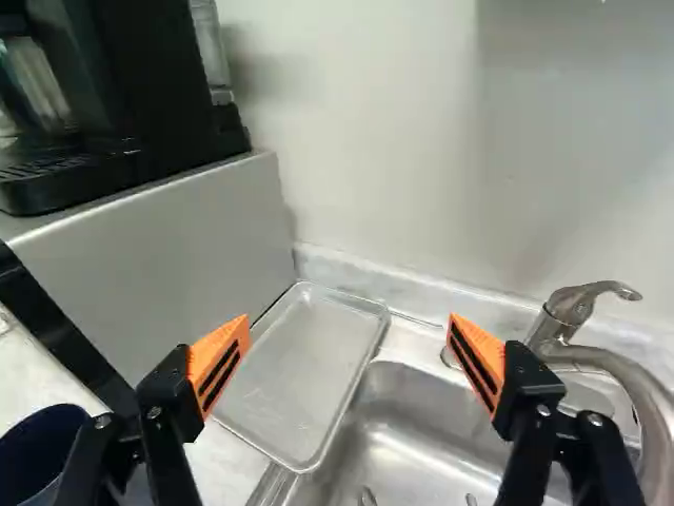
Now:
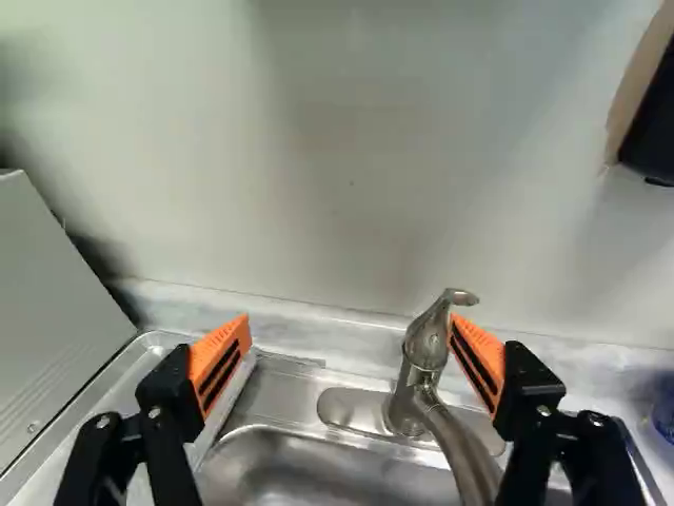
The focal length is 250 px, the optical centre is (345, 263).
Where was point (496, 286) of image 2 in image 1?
[623, 276]
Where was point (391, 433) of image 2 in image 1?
hidden
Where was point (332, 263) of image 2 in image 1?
[472, 242]
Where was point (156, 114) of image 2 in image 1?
[373, 120]
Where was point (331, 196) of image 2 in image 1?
[491, 187]
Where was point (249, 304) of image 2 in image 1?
[388, 269]
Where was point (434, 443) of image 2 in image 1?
hidden
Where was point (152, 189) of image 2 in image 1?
[344, 173]
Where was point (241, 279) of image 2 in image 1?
[385, 250]
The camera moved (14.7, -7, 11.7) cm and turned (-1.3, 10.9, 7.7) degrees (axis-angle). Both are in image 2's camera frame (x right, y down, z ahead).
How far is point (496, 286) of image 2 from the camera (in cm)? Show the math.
Same point in image 1: (623, 276)
Lens distortion: too large to triangulate
Depth by eye ≈ 32.4 cm
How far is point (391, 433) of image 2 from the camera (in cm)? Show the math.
Same point in image 1: hidden, so can't triangulate
Depth by eye ≈ 33.1 cm
